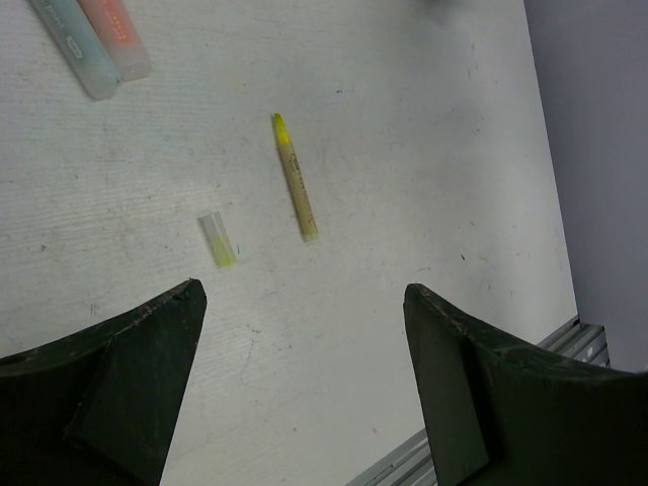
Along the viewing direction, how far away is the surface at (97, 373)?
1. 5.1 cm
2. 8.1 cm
2
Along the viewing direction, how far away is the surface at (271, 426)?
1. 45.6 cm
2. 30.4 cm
2
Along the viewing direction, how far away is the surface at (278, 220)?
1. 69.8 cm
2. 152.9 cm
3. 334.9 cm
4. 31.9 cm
4
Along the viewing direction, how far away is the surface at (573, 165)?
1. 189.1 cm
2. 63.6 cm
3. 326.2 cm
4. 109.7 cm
2
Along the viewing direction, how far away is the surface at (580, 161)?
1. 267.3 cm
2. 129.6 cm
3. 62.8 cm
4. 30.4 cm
3
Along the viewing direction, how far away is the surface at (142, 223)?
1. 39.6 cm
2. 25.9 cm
2
